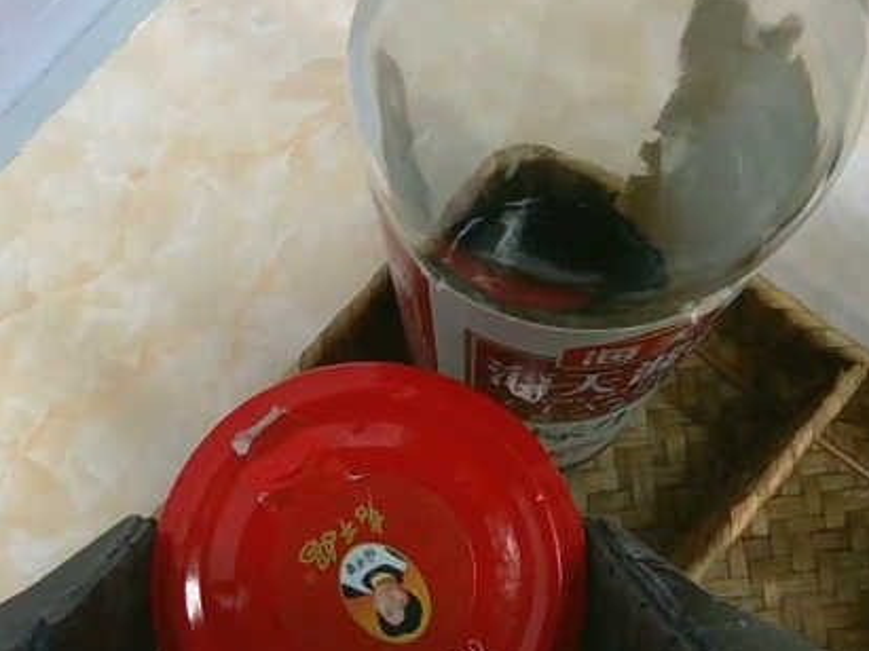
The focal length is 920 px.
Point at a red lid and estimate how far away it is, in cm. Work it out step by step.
Location: (368, 563)
Edges: (155, 584), (582, 584)
Span in the image = 582 − 155 = 427 px
True span ≈ 6.0 cm
Depth = focal length × true span ÷ span in the image = 920 × 6.0 ÷ 427 = 12.9 cm
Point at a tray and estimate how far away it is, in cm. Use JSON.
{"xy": [823, 491], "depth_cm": 26.3}
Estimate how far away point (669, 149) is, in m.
0.10
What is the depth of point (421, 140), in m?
0.11
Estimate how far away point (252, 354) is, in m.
0.29
